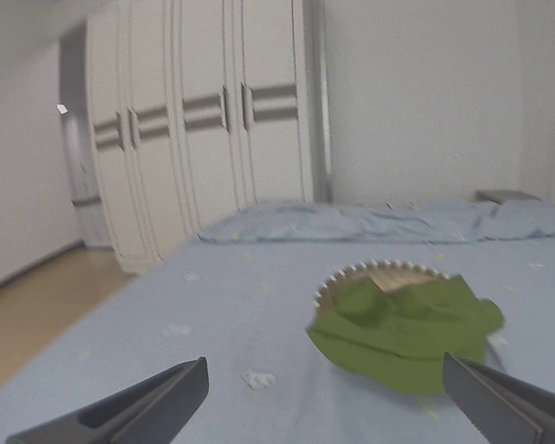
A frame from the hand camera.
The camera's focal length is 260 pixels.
Question: how far is it point (x=502, y=270) to point (x=341, y=397)
A: 583 mm
B: 1149 mm
Answer: A

Question: How far apart, point to point, are point (x=434, y=82) and point (x=140, y=180)?
A: 1054 mm
B: 2143 mm
C: 4359 mm
D: 8866 mm
Answer: B

Question: ok so point (x=502, y=270) and point (x=341, y=397), which one is further away from the camera in this shot
A: point (x=341, y=397)
B: point (x=502, y=270)
Answer: B

Question: If you measured straight from point (x=218, y=438) to point (x=342, y=211) with a ruler, what would you get?
A: 899 mm
B: 1315 mm
Answer: A

Question: what depth is point (x=342, y=211) at
A: 3323 mm
B: 1853 mm
C: 1034 mm
Answer: C

Question: What depth does the camera see point (x=434, y=82) at?
A: 779 mm
B: 1493 mm
Answer: B

Question: Say the depth of point (x=421, y=166).
A: 1676 mm
B: 2731 mm
Answer: A

